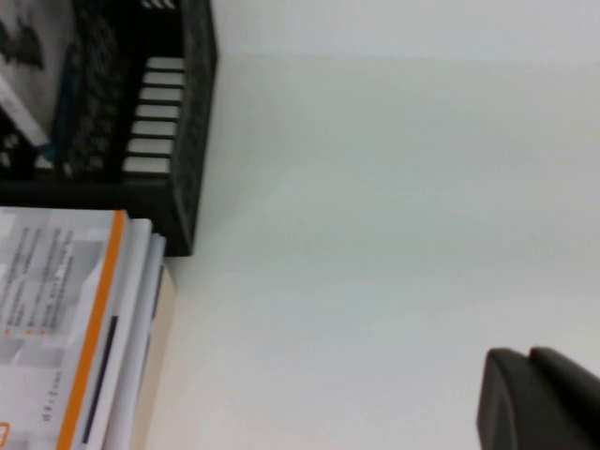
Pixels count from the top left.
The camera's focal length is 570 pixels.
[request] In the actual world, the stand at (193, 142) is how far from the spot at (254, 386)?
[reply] 21.3 cm
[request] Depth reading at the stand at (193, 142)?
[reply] 49.1 cm
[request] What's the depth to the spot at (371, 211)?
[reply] 51.5 cm
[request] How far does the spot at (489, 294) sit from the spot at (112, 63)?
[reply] 40.0 cm
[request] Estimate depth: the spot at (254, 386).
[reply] 42.5 cm
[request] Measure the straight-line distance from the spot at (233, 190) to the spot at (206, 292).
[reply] 10.7 cm
